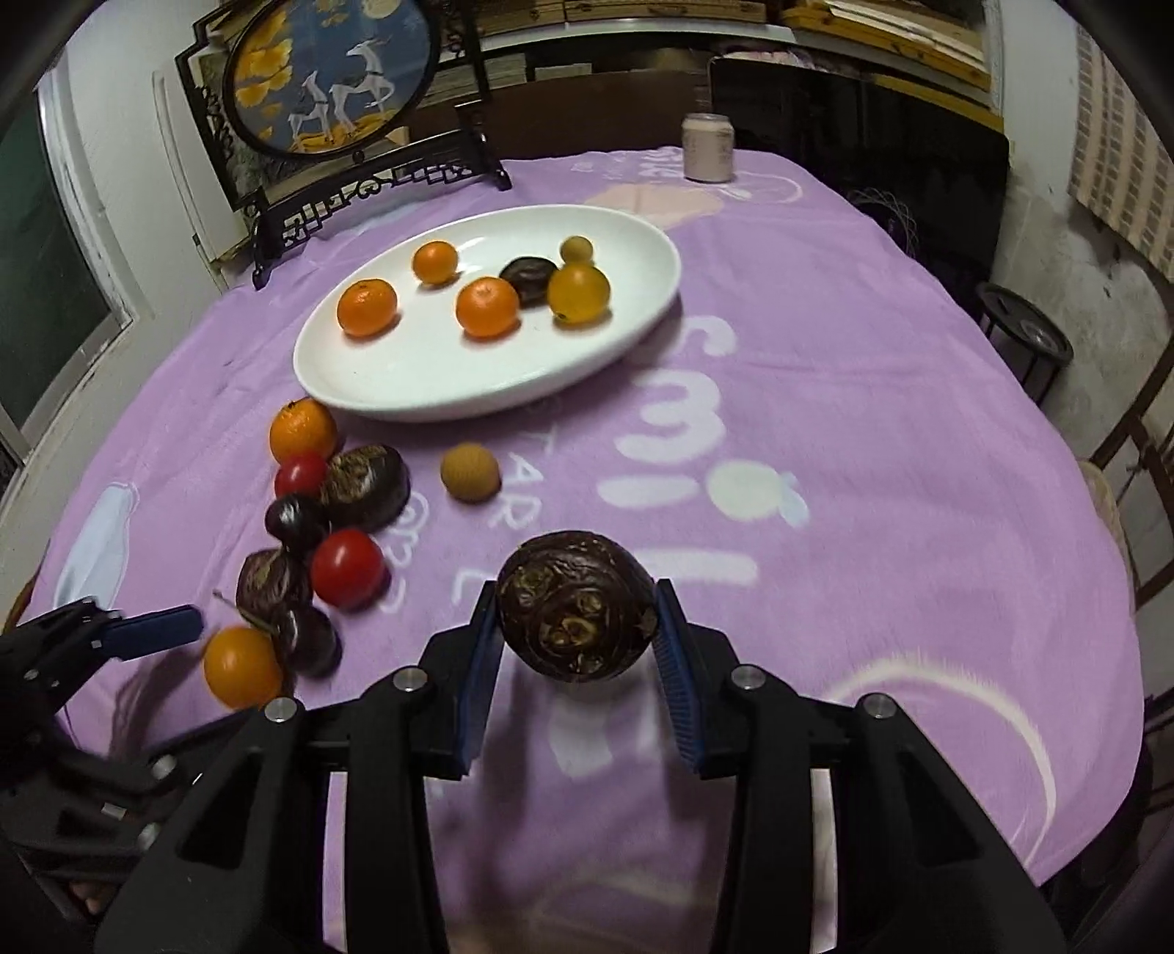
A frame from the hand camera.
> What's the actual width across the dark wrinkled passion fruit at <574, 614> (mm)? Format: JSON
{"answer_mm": 37}
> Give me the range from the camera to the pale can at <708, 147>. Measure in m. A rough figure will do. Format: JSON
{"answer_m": 0.42}
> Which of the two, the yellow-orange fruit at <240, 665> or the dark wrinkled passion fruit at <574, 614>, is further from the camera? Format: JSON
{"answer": "yellow-orange fruit"}
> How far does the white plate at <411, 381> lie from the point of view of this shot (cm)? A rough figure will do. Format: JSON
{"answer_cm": 24}
